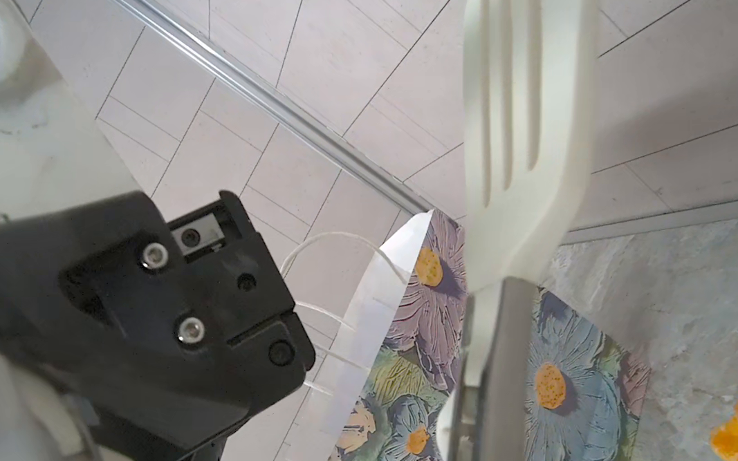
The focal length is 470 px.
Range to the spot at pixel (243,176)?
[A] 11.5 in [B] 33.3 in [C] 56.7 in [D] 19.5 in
[B]

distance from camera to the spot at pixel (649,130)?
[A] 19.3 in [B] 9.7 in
[A]

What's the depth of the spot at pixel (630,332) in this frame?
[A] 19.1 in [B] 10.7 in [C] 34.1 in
[A]

